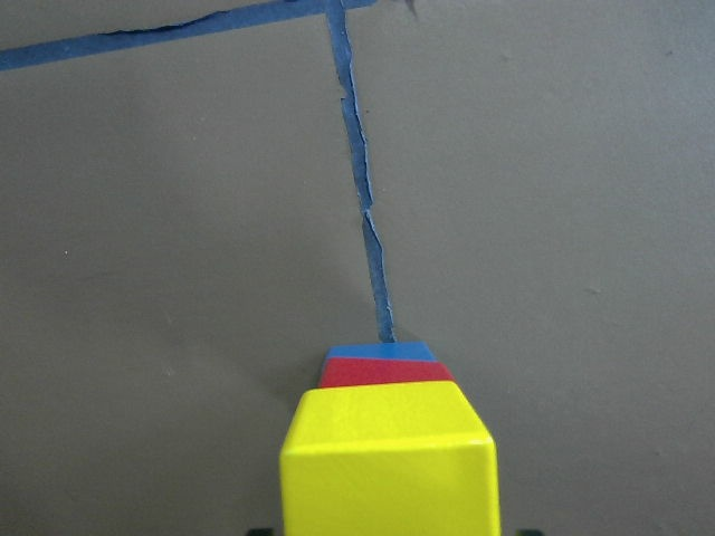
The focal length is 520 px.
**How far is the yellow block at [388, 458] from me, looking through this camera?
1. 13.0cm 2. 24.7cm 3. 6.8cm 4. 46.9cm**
1

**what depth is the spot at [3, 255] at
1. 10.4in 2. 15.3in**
1

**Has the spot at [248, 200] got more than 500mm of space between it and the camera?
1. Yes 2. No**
2

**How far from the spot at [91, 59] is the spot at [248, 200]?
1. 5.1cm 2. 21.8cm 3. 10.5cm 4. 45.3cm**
3

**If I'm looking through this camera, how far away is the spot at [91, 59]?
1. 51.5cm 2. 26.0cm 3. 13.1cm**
2

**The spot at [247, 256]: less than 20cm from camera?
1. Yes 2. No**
2

